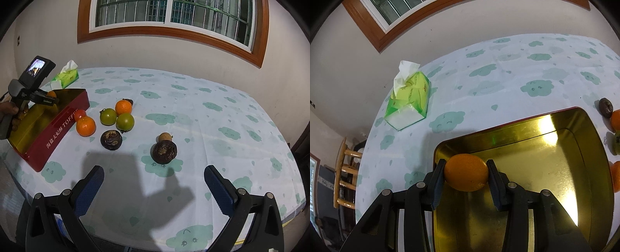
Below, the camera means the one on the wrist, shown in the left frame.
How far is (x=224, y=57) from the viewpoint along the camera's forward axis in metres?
0.604

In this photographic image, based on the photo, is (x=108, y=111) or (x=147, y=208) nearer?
(x=147, y=208)

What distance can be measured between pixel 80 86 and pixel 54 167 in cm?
37.8

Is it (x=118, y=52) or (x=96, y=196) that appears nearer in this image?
(x=96, y=196)

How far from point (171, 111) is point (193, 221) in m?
0.251

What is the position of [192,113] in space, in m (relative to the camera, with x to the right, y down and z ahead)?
(0.104, -0.049, 0.307)

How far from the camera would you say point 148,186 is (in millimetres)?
160

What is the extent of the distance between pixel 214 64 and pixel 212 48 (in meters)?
0.122

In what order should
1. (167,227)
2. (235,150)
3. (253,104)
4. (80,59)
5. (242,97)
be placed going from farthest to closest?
(80,59), (242,97), (253,104), (235,150), (167,227)

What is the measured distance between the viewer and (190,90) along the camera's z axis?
424 millimetres

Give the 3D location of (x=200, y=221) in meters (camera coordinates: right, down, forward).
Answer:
(0.064, 0.125, 0.121)

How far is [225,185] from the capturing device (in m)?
0.069

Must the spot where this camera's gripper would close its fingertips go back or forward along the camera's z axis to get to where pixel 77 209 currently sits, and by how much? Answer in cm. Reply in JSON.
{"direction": "back", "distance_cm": 7.7}

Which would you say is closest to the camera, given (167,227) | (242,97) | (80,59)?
(167,227)

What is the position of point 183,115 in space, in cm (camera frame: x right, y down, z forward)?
(7.4, -4.2, 29.6)

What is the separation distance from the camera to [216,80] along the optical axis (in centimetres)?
72.6

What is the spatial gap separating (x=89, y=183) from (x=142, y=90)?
35.4cm

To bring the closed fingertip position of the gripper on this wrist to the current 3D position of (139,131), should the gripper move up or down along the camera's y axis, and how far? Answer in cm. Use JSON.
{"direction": "up", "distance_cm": 3.7}

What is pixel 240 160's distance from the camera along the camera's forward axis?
0.662 feet

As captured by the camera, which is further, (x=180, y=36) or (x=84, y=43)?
(x=84, y=43)

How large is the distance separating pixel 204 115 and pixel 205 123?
33 mm

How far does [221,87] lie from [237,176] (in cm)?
53.2

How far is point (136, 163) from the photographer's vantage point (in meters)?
0.187

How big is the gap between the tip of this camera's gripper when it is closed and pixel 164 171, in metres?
0.060

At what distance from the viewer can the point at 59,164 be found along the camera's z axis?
6.36 inches

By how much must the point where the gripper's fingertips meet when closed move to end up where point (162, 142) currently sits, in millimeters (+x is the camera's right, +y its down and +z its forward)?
(12, -20, 61)

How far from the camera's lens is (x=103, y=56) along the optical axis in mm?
763
